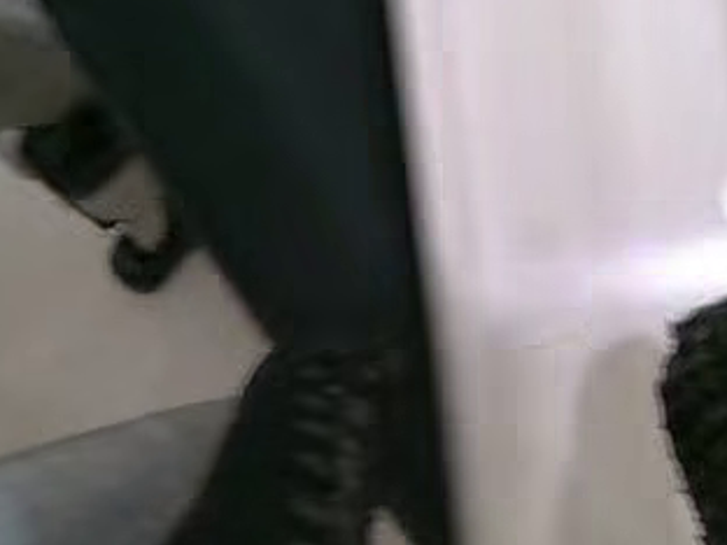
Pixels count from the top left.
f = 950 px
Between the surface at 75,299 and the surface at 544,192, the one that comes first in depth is the surface at 544,192.
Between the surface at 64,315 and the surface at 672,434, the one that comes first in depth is the surface at 672,434.
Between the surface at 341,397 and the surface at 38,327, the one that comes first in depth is the surface at 341,397.
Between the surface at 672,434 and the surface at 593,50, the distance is 8.0 cm.
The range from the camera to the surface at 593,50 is 15.2 cm.
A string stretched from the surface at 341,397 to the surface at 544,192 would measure 7.2 cm.
